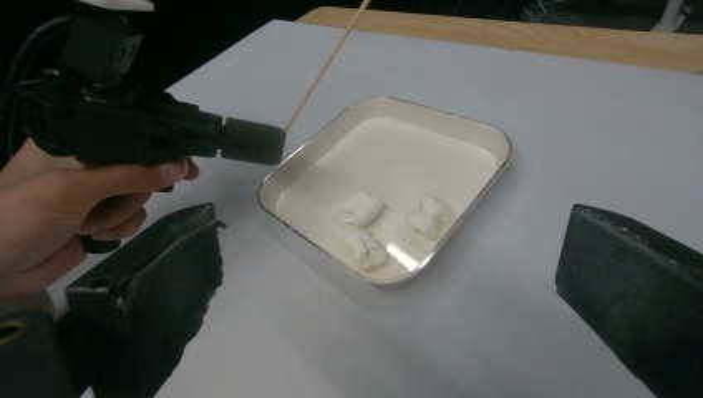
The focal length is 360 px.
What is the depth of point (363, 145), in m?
0.313
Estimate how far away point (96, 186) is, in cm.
21.1
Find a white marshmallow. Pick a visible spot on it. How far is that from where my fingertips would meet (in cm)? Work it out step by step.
Where the fingertips would meet: at (379, 219), depth ≈ 11.2 cm
White marshmallow: at (425, 219), depth ≈ 22.9 cm
Forward = object depth - fingertip depth = 22.9 - 11.2 = 11.7 cm
Right of the fingertips ≈ 3.8 cm
Down from the fingertips ≈ 0.7 cm
Total distance = √(forward² + right² + down²) = √(11.7² + 3.8² + 0.7²) = 12.3 cm
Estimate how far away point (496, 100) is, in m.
0.311
